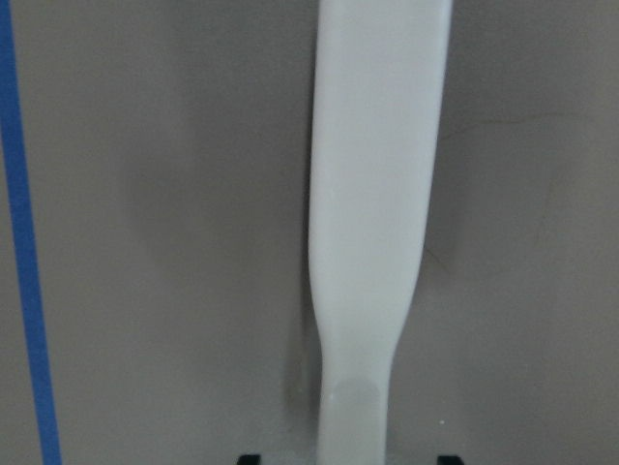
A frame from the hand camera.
Prompt: Estimate the camera's range to the spot at (x=595, y=135). Round it.
Response: Approx. 19 cm

Prompt: From the camera, how far is the spot at (x=42, y=46)? Round it.
Response: Approx. 19 cm

Prompt: Is the spot at (x=358, y=196) less than 13 cm away from where the picture was taken?
Response: No

Prompt: Tell me the distance between the camera and the spot at (x=250, y=303). Round it.
Response: Approx. 21 cm

Prompt: Depth to the spot at (x=164, y=244), please. Round it.
Response: Approx. 20 cm

